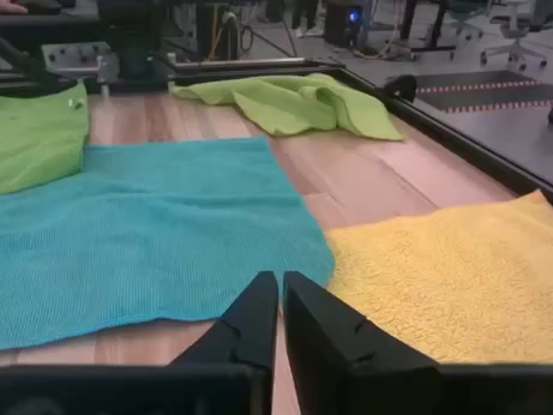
Q1. The teal towel seen at [137, 241], left of the hand or right of it?
A1. Going by the photo, left.

Q2. How far does the TCP still need to travel forward to reach the level of the teal towel seen at [137, 241] (metres)? Roughly is fine.
A2. About 0.20 m, forward only.

Q3. How far the fingers are from the yellow towel seen at [486, 282] (metres)? Roughly is fine.
A3. It's 0.25 m.

